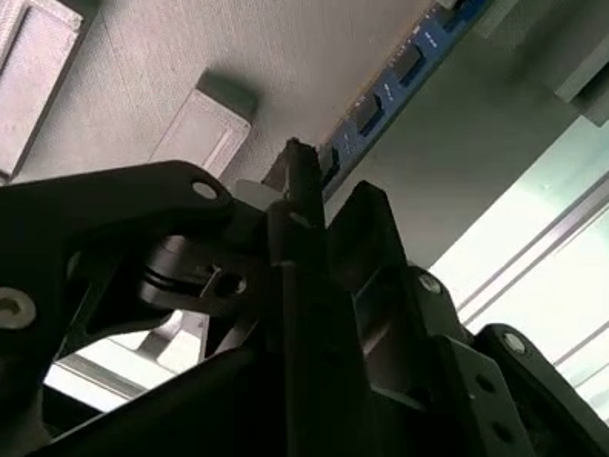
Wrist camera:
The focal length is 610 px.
Input: What's the depth of pixel x=131, y=383 in this frame? [meters] Return JSON.
Output: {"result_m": 0.23}
Input: Can you tell how far pixel x=133, y=213 is from the camera? [meters] Return JSON.
Output: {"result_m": 0.10}
Input: Does pixel x=486, y=68 or pixel x=582, y=56 sit farther from the camera? Return JSON.
Output: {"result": "pixel x=486, y=68"}
